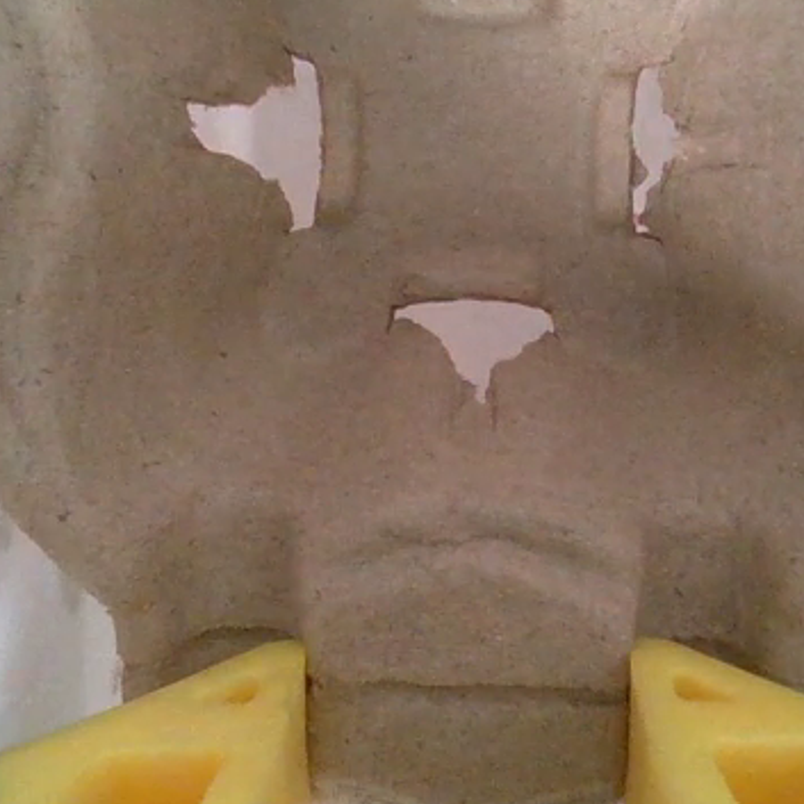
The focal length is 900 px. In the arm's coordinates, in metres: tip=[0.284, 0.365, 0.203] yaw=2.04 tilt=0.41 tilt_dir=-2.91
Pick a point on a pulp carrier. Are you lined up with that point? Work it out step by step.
Pulp carrier: pixel (463, 479)
Where the gripper would land: (468, 689)
Error right in the image: about -0.001 m
Error up in the image: about 0.023 m
Image right, in the arm's axes = (cos(yaw), sin(yaw)) = (cos(2.04), sin(2.04)) = (-0.452, 0.892)
Image up, in the arm's axes = (-sin(yaw), cos(yaw)) = (-0.892, -0.452)
Move = error right * image right + error up * image up = -0.001 * (-0.452, 0.892) + 0.023 * (-0.892, -0.452) = (-0.020, -0.011) m
New position = tip + move = (0.284, 0.365) + (-0.020, -0.011) = (0.264, 0.354) m
Length of the move = sqrt((-0.020)^2 + (-0.011)^2) = 0.023 m
Lined up (within 0.02 m)? 0.023 >= 0.02, so no
